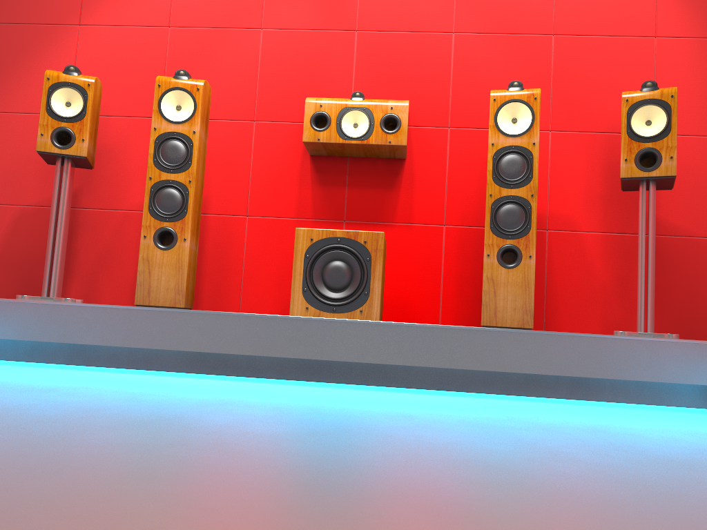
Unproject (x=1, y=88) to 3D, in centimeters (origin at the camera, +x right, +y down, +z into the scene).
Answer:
(-190, -95, 330)

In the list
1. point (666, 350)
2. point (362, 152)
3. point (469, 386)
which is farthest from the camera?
point (362, 152)

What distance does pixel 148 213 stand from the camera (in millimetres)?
2576

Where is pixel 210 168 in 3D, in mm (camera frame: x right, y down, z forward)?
(-736, -501, 3162)

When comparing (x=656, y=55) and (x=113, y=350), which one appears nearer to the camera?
(x=113, y=350)

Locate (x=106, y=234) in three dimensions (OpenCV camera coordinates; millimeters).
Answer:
(-1278, -159, 3170)

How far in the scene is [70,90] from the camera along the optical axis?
8.80 feet

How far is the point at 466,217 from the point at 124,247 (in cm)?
175

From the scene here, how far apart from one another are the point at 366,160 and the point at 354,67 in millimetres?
494

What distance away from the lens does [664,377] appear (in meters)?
2.13

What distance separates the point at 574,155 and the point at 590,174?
0.12 m

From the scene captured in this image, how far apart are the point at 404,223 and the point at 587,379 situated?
1.16m

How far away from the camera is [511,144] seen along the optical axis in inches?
99.4

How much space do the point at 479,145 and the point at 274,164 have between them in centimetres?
104

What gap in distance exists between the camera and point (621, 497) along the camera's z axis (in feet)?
3.05

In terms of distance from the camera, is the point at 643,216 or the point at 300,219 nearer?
the point at 643,216

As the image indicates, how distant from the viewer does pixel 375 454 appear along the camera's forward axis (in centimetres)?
113

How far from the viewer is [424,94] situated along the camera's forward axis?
311 cm

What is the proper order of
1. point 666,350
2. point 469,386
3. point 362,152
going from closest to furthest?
point 666,350, point 469,386, point 362,152

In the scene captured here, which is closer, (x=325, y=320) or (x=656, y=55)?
(x=325, y=320)

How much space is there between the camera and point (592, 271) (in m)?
2.96

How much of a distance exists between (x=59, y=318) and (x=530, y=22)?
2.60 metres

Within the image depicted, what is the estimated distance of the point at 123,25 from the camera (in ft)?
10.8
